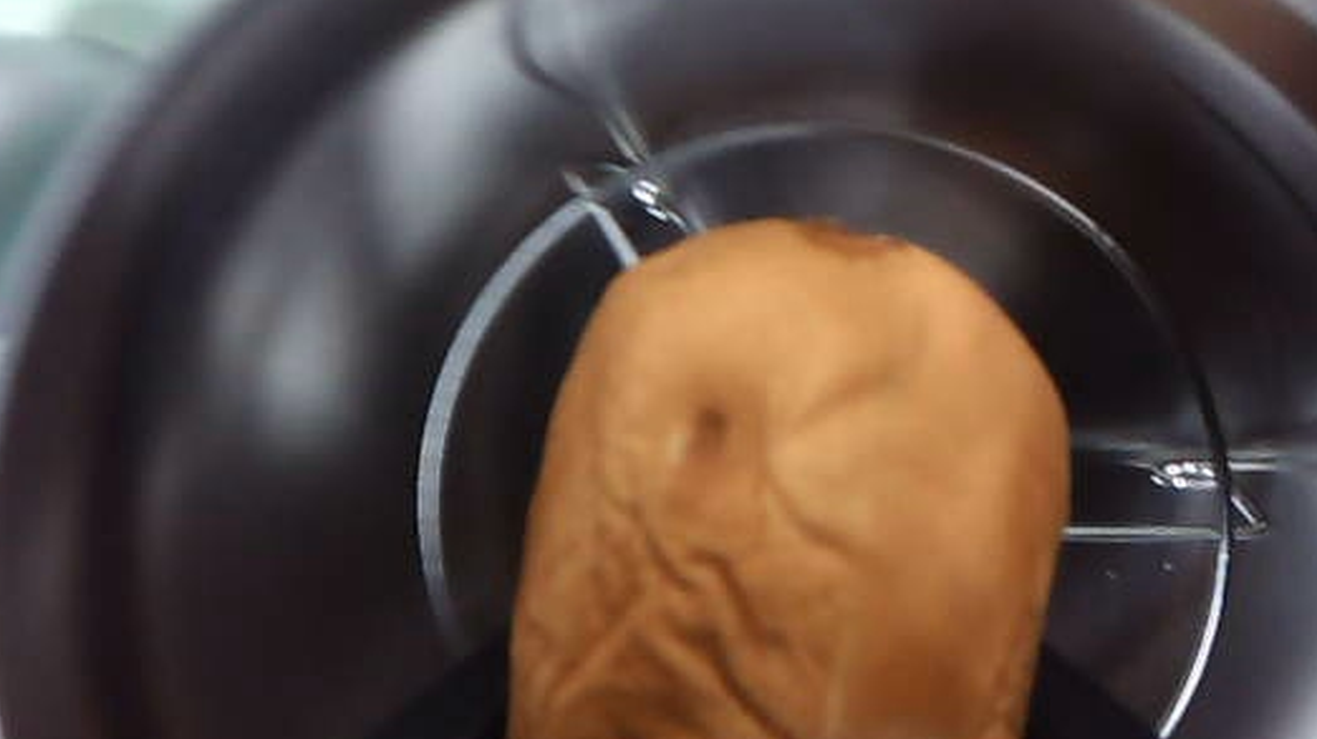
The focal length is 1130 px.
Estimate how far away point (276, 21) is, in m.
0.126
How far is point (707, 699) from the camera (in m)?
0.072
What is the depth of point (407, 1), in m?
0.125
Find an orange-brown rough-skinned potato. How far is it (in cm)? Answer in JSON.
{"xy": [803, 493], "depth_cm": 7.3}
